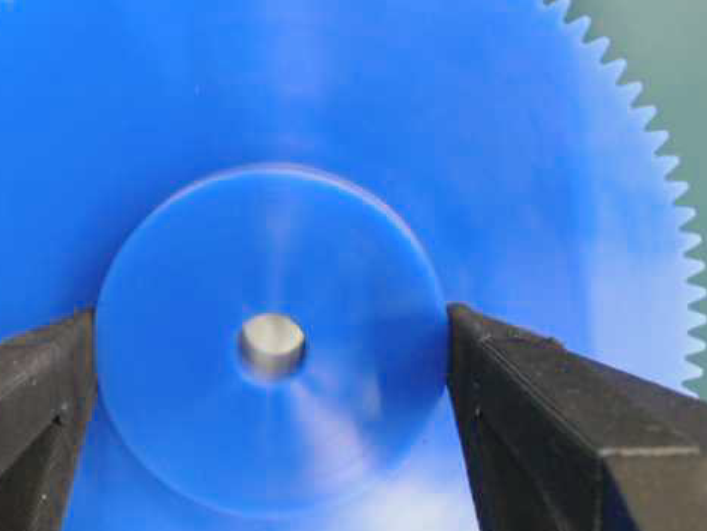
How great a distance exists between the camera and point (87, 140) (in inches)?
6.09

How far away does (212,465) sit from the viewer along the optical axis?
0.513ft

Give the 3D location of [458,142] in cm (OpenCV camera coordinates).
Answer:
(1.7, -2.0, 16.1)

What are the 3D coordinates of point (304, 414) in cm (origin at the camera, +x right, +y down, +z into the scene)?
(-0.8, 2.4, 15.7)

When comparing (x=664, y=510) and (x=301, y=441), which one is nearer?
(x=664, y=510)

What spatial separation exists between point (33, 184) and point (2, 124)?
0.43 inches

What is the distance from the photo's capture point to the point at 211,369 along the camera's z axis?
6.09 inches

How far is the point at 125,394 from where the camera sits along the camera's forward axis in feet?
0.506

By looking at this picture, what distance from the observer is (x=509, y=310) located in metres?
0.164

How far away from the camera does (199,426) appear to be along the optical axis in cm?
15.6

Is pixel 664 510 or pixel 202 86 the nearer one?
pixel 664 510

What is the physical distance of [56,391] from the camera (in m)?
0.129

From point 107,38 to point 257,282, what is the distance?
0.152 ft

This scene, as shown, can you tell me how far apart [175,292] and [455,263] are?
4.7 centimetres

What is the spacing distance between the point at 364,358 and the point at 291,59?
0.165ft

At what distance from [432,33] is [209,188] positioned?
0.044 m

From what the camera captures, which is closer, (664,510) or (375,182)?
(664,510)

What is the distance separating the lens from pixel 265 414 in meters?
0.156

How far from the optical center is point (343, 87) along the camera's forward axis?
0.158 metres

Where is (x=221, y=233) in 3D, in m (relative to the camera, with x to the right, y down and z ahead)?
(-0.021, -0.005, 0.152)

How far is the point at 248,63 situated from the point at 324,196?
1.00 inches
